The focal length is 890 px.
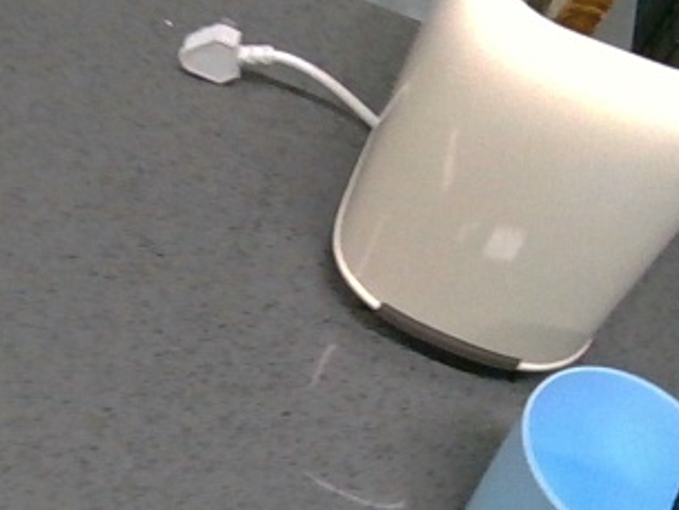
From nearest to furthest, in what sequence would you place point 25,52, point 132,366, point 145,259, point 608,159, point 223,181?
point 608,159 < point 132,366 < point 145,259 < point 223,181 < point 25,52

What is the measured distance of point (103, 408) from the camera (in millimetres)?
365

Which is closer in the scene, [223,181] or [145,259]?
[145,259]

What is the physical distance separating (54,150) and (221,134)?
9.6cm

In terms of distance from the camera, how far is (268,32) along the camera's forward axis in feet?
1.96

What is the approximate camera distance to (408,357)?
436 millimetres

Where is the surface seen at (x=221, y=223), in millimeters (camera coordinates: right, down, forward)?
(-62, -16, 461)

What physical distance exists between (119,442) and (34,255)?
0.363 ft

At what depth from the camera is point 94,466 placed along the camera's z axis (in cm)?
34.5

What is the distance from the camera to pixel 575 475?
1.228 ft

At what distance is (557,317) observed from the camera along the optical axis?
0.41m

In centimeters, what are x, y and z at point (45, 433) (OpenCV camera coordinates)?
(-12.0, 7.3, 34.8)

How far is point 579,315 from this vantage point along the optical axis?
41.1 cm

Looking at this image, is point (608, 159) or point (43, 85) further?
point (43, 85)

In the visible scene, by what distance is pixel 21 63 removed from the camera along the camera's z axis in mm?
512

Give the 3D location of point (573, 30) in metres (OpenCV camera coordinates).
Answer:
(0.085, -0.082, 0.355)

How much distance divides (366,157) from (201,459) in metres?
0.16

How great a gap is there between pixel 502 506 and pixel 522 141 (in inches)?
5.34

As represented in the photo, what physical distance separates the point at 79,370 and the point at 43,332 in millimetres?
25

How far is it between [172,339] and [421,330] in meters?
0.12

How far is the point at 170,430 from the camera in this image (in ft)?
1.20

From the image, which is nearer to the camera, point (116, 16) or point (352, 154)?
point (352, 154)

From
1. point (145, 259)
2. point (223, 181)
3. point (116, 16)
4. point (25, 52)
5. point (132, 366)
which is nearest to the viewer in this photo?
point (132, 366)
